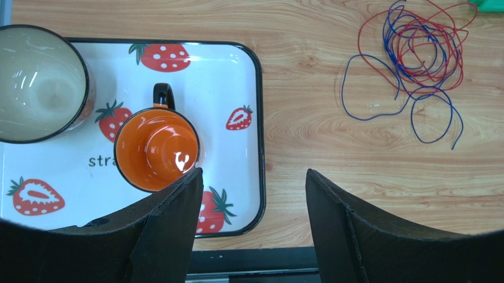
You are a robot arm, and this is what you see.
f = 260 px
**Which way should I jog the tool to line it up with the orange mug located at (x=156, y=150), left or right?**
Looks like left.

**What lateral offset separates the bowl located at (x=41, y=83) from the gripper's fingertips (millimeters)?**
269 millimeters to the left, more or less.

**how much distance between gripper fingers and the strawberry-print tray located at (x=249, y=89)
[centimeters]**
23.7 centimeters away.

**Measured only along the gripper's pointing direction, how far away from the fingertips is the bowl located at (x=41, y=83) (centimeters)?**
The bowl located at (x=41, y=83) is 17.8 centimeters ahead.

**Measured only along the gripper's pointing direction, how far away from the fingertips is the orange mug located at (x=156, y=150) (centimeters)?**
Roughly 12.8 centimeters.

